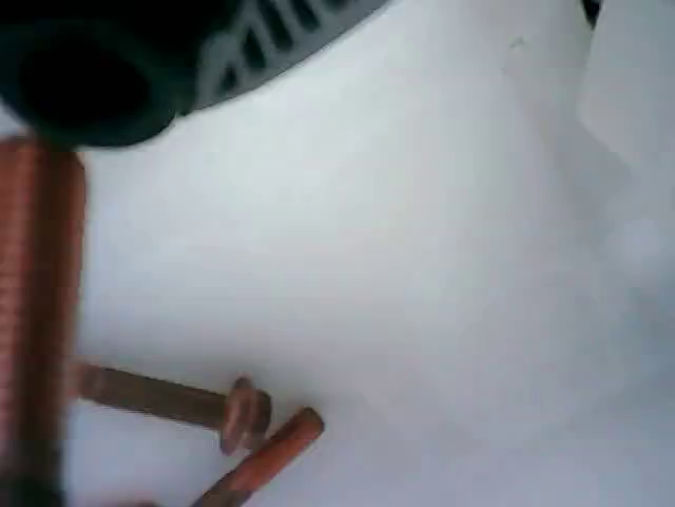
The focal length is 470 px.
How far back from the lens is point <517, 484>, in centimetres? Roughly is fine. about 22 centimetres
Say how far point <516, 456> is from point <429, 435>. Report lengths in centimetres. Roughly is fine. about 4 centimetres
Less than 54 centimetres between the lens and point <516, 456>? yes
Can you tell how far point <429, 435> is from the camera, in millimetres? about 226 millimetres
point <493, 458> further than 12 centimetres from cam yes
